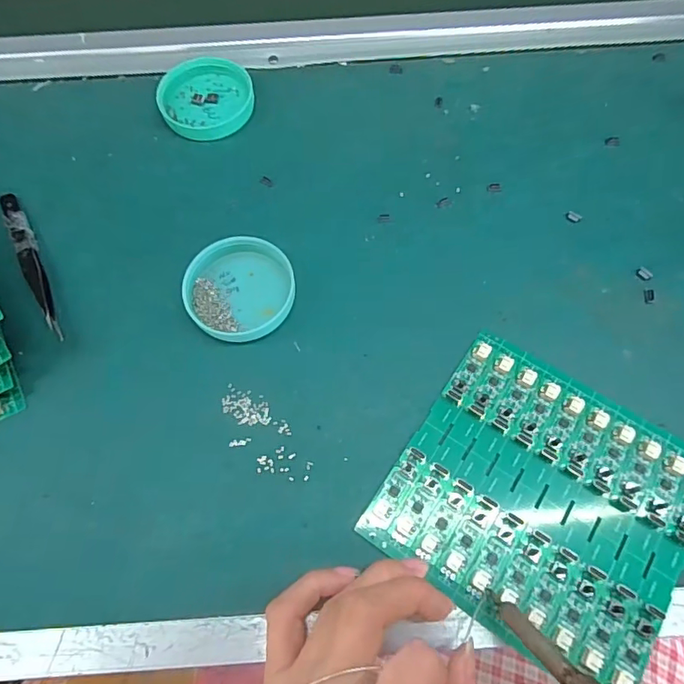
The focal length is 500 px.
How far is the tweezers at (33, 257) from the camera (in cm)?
31.6
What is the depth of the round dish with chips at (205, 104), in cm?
36.3
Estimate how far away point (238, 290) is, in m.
0.298
